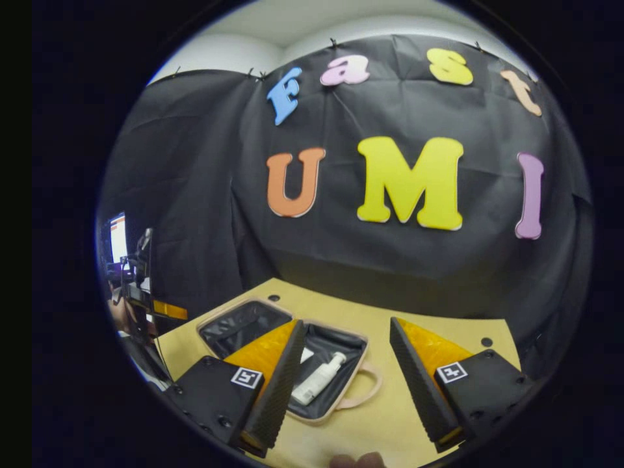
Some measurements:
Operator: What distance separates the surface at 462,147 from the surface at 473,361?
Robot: about 72.1 centimetres
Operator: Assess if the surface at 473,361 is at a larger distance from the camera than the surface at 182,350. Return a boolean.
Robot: false
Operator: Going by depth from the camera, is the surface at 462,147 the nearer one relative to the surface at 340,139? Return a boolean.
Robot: true
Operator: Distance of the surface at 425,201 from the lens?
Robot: about 61.8 centimetres
